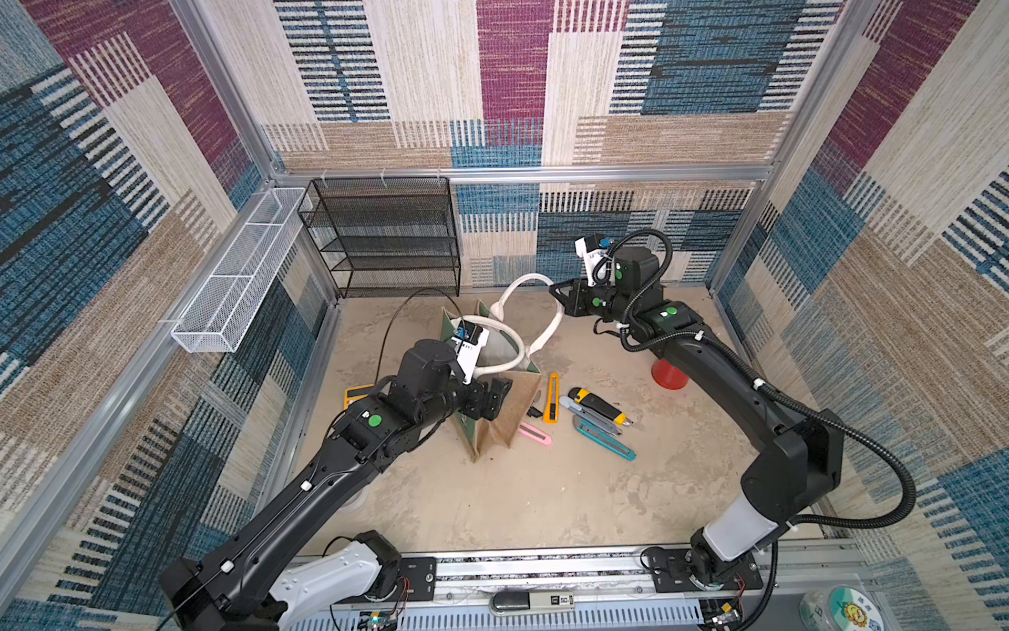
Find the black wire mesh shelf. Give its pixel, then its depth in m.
(374, 236), 1.114 m
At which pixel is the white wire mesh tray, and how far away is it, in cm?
(281, 211), 93.7 cm
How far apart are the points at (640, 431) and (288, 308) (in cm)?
93.5
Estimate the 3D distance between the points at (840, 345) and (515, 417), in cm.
67.3
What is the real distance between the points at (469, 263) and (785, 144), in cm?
83.1
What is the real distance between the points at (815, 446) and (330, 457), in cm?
58.0
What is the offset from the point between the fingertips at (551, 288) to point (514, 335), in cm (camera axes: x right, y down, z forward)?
-7.3, 9.4, 1.7
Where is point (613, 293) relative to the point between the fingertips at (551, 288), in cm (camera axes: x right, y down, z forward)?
9.2, 2.0, -11.8
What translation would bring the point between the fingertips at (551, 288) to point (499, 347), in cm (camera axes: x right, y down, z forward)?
-10.5, 12.1, 7.0
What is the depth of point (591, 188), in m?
1.016
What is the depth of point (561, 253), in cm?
118.5
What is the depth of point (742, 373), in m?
0.510
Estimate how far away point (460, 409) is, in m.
0.608
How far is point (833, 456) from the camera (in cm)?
45.9
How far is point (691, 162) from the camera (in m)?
0.964
